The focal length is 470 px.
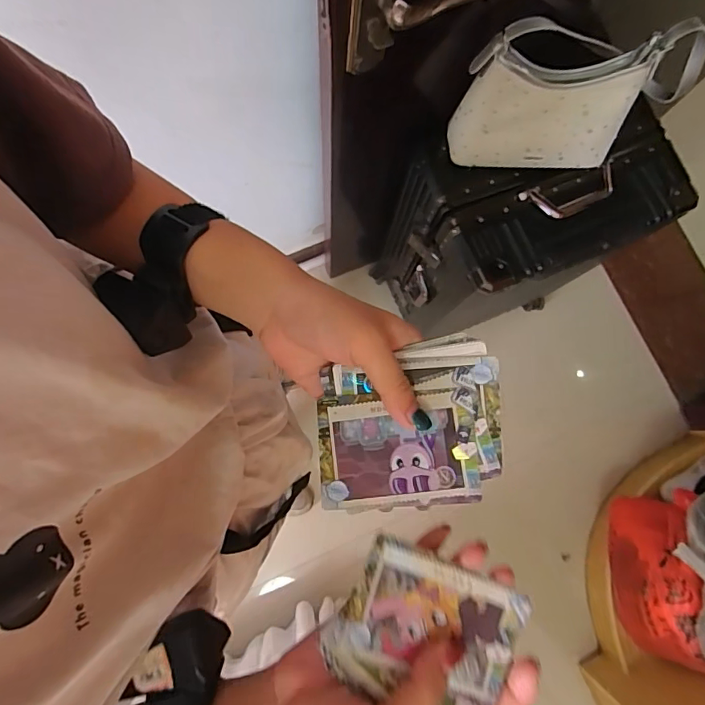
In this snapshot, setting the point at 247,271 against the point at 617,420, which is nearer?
the point at 247,271

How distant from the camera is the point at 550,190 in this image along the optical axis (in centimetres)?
74.3

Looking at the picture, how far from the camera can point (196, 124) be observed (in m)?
0.65

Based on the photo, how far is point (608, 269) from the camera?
4.112 ft

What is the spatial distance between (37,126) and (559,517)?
139.8 cm

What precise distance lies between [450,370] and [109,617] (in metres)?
0.20

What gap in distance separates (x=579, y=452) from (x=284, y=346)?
127.2 centimetres

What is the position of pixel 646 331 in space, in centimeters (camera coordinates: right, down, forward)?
(77.7, -5.7, 127.3)

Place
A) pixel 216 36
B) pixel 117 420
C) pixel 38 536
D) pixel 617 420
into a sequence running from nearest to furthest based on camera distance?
1. pixel 38 536
2. pixel 117 420
3. pixel 216 36
4. pixel 617 420

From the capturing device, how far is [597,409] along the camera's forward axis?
1.32 metres

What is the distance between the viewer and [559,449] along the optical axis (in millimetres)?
1355

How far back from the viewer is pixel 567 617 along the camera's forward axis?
1229mm

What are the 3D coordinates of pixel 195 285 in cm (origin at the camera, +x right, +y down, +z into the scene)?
(-9.8, -4.2, 29.3)

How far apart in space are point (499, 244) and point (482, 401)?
532 mm

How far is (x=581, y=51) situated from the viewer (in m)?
0.62

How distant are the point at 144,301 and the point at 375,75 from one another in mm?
650

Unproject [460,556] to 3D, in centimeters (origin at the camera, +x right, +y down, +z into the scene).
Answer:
(5.8, 10.9, 26.1)

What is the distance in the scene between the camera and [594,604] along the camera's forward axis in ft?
3.87

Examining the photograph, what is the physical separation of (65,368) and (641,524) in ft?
3.84

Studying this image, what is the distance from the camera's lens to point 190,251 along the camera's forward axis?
28.4 cm

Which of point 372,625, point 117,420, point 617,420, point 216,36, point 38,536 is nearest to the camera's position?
point 38,536

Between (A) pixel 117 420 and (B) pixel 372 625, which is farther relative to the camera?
(B) pixel 372 625

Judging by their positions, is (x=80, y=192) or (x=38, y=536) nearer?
(x=38, y=536)
